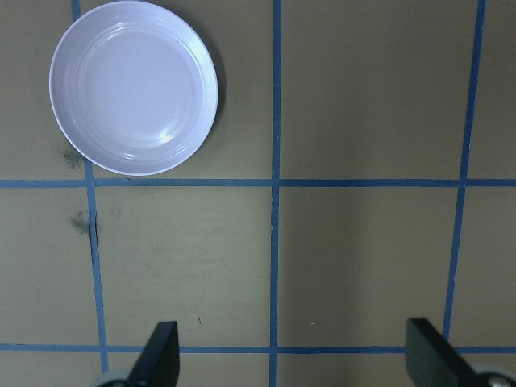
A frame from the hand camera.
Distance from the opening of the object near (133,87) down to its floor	22 mm
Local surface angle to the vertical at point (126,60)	87°
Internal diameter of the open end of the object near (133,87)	184 mm
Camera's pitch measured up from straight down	11°
